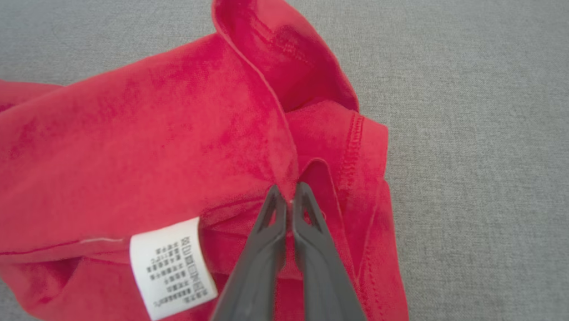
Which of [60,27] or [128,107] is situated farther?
[60,27]

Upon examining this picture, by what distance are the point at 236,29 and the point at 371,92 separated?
0.087 meters

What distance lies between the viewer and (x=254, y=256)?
71mm

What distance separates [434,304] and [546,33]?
8.90 inches

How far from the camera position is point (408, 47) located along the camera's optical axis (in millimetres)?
190

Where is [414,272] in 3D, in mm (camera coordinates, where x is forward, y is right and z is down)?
(118, 61, 52)

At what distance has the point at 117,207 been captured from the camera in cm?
11.5

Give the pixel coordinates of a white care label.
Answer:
(171, 266)

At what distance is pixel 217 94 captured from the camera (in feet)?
0.436

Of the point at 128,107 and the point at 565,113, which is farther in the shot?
the point at 565,113

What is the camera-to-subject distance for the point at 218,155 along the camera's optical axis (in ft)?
0.399

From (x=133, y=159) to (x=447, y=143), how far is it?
162 millimetres

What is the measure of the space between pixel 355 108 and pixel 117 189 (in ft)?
0.389

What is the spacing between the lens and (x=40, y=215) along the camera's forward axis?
0.378ft

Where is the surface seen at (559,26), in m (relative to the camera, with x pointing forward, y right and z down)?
(0.198, 0.218, -0.107)

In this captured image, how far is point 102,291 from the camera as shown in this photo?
114mm

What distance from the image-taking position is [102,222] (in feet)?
0.372

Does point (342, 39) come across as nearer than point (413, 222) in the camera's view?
No
